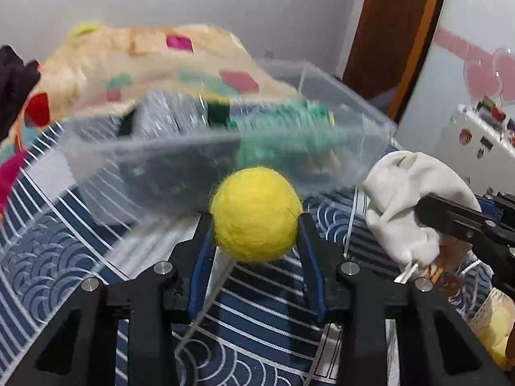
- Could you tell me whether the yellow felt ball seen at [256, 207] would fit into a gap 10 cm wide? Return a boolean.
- true
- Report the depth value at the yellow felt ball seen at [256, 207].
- around 11.0 cm
